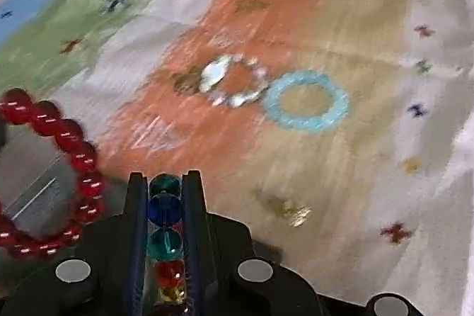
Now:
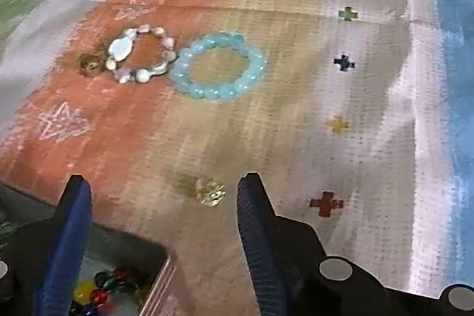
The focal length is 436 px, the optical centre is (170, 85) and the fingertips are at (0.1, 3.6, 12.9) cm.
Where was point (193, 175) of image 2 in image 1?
[281, 196]
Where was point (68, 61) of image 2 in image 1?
[161, 78]
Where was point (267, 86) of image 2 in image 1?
[349, 124]
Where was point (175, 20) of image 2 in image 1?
[265, 54]
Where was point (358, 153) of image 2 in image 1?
[425, 192]
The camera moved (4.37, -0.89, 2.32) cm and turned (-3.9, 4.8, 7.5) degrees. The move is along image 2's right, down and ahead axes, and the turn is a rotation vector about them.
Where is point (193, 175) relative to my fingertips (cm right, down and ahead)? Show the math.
Same point in image 1: (281, 196)
Lens distortion: too large to triangulate
Depth ≈ 26.5 cm
Right of the camera = (x - centre x) * depth / focal length = (193 - 170) * 26.5 / 436 = 1.4 cm
Down from the camera = (y - centre y) * depth / focal length = (175 - 85) * 26.5 / 436 = 5.5 cm
Offset = (right, down, depth) - fingertips = (1.4, 5.5, 26.5) - (0.1, 3.6, 12.9) = (1.3, 1.9, 13.6) cm
Would closing now pinch that exact spot? no
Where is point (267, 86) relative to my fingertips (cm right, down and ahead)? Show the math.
Same point in image 1: (349, 124)
Lens distortion: too large to triangulate
Depth ≈ 30.4 cm
Right of the camera = (x - centre x) * depth / focal length = (267 - 170) * 30.4 / 436 = 6.8 cm
Down from the camera = (y - centre y) * depth / focal length = (86 - 85) * 30.4 / 436 = 0.1 cm
Offset = (right, down, depth) - fingertips = (6.8, 0.1, 30.4) - (0.1, 3.6, 12.9) = (6.7, -3.5, 17.5) cm
Would closing now pinch that exact spot? no
